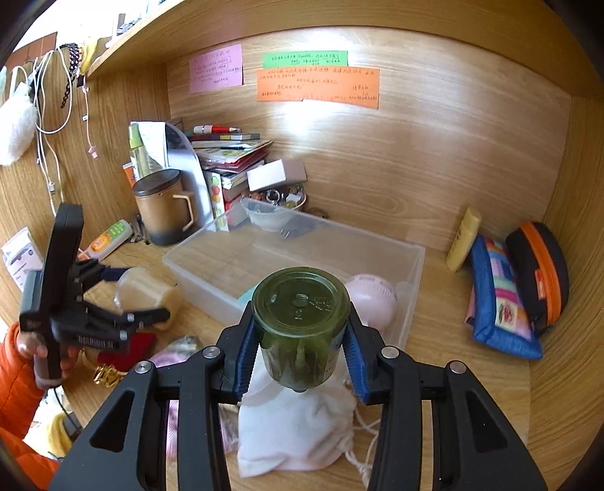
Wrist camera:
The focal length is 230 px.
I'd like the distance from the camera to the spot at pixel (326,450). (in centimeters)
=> 12.3 centimeters
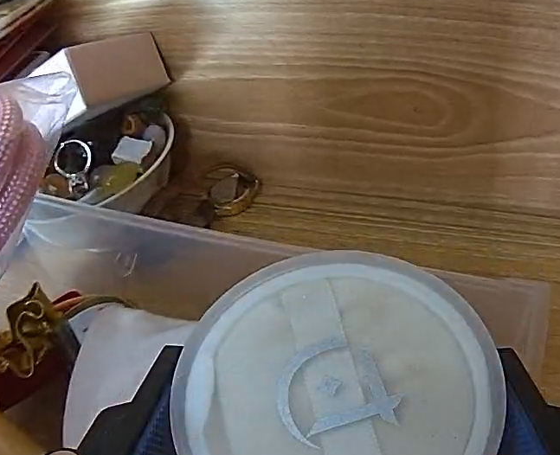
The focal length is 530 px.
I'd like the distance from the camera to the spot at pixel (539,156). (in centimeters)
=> 26.0 centimeters
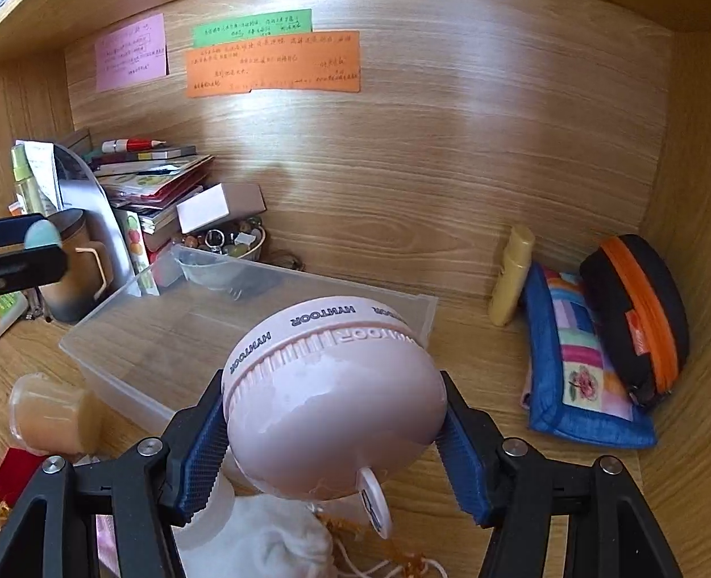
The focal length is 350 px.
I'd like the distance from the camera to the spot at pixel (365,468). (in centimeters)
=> 8.5 centimeters
